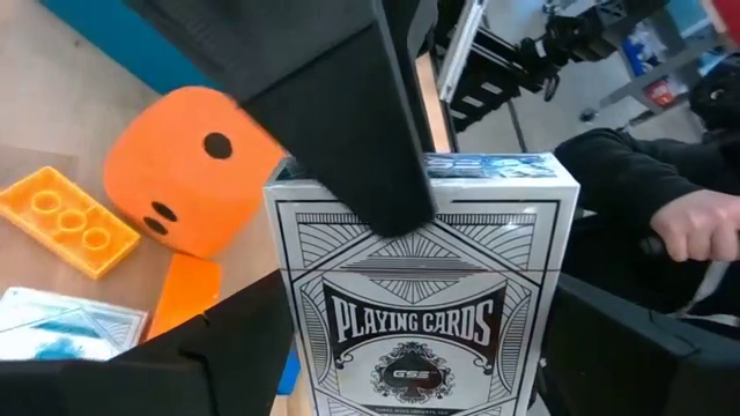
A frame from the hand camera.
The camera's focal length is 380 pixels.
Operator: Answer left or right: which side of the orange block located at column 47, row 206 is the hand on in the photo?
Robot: Right
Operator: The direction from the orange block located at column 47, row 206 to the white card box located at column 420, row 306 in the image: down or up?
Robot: Down
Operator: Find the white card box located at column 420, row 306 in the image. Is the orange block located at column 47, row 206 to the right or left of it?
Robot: Left
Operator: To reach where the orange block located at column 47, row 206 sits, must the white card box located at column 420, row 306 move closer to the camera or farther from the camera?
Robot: Farther
